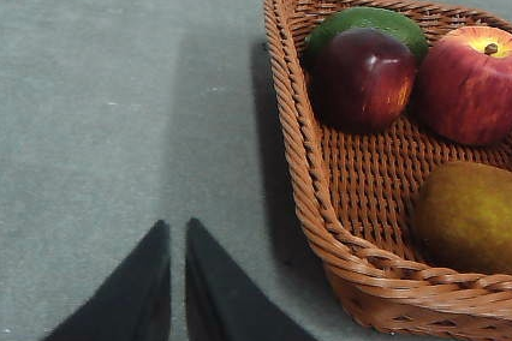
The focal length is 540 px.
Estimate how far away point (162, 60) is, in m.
0.43
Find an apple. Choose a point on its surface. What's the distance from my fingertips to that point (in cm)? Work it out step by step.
Where the fingertips would meet: pixel (182, 236), depth ≈ 12.3 cm
Apple: pixel (480, 77), depth ≈ 32.9 cm
Forward = object depth - fingertip depth = 32.9 - 12.3 = 20.6 cm
Right of the fingertips ≈ 18.0 cm
Down from the fingertips ≈ -4.6 cm
Total distance = √(forward² + right² + down²) = √(20.6² + 18.0² + (-4.6)²) = 27.7 cm
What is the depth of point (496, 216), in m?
0.24
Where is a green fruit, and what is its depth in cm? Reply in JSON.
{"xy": [483, 219], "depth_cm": 24.7}
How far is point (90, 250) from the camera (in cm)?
26.2
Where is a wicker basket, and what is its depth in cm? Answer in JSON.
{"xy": [355, 183], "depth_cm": 31.9}
